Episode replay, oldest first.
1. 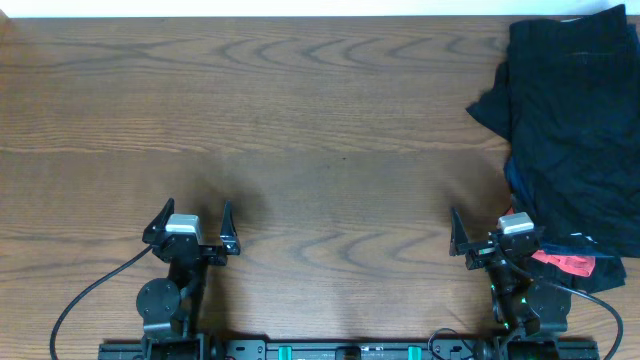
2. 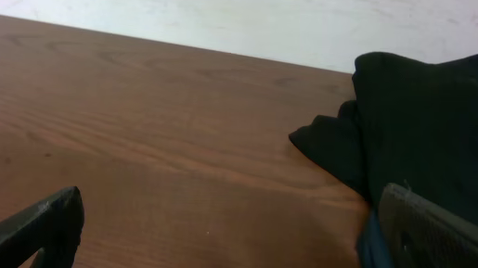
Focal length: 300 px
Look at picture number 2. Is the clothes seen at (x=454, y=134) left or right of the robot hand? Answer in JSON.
{"answer": "right"}
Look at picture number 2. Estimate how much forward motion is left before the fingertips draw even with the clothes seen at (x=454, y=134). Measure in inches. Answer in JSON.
{"answer_in": 9.3}
